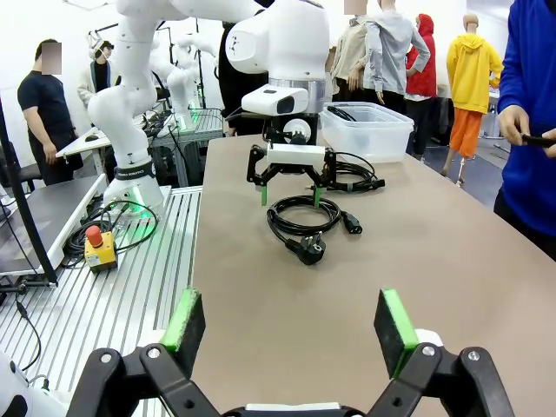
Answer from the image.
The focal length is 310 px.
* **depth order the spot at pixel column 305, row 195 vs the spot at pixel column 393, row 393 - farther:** spot at pixel column 305, row 195
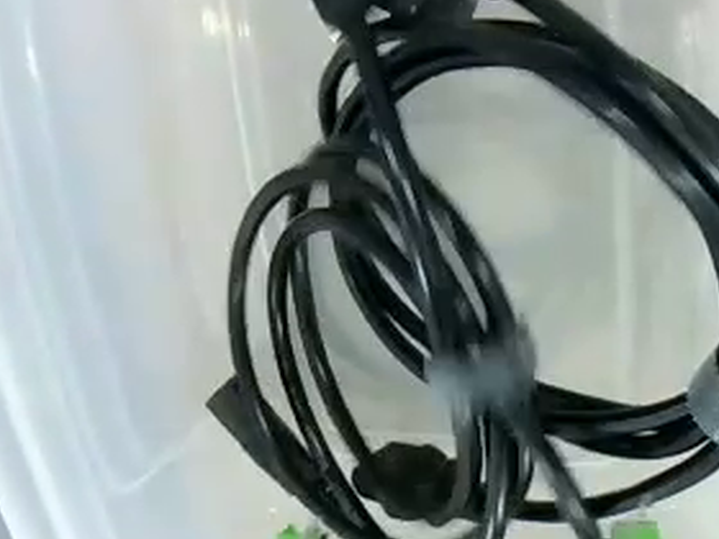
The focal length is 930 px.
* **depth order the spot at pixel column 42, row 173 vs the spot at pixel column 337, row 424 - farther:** spot at pixel column 337, row 424
